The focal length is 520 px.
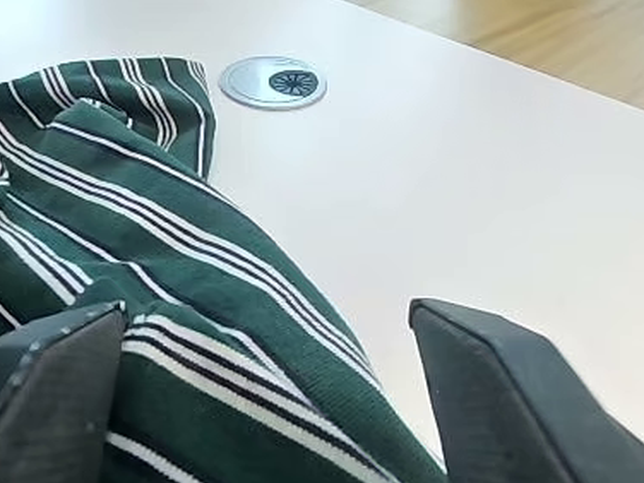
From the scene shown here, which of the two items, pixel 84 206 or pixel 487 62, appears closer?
pixel 84 206

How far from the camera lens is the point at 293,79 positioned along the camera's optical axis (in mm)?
322

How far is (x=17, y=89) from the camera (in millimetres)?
231

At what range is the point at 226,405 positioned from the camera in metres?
0.089

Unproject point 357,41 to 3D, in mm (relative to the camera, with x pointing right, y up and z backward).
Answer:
(21, 131, -372)

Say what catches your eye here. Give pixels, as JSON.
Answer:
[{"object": "cloth", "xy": [131, 314]}]

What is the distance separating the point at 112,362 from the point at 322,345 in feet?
0.153

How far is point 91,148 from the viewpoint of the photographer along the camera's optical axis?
19.7 cm

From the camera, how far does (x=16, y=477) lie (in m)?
0.057

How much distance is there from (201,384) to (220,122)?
205 mm

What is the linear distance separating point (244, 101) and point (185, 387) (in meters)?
0.228

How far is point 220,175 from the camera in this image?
23.7 centimetres

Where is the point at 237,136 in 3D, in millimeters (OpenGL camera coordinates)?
(-43, 53, -267)

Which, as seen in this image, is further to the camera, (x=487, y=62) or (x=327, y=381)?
(x=487, y=62)

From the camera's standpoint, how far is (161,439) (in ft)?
0.285

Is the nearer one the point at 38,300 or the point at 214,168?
the point at 38,300

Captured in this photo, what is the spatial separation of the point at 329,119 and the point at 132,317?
0.207m

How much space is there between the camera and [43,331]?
74 millimetres
